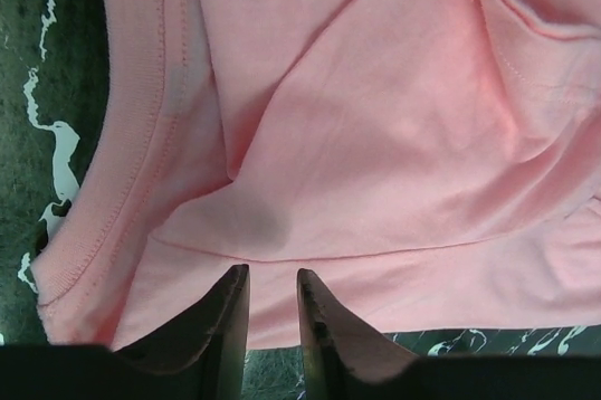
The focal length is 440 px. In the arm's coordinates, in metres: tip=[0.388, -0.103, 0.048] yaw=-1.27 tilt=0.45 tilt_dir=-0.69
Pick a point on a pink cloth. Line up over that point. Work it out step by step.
Pink cloth: at (397, 121)
Spot straight below the gripper: (254, 243)
Error right in the image ≈ 0.058 m
Error up in the image ≈ 0.039 m
Image right, in the arm's axes = (cos(yaw), sin(yaw)) = (cos(-1.27), sin(-1.27)) = (0.296, -0.955)
Image up, in the arm's axes = (-sin(yaw), cos(yaw)) = (0.955, 0.296)
Move = error right × image right + error up × image up = 0.058 × (0.296, -0.955) + 0.039 × (0.955, 0.296) = (0.054, -0.044) m
Target = tip + move = (0.388, -0.103) + (0.054, -0.044) = (0.442, -0.147) m
Distance to move = √(0.054² + (-0.044)²) = 0.070 m
Lined up already (within 0.02 m)? 0.070 ≥ 0.02, so no
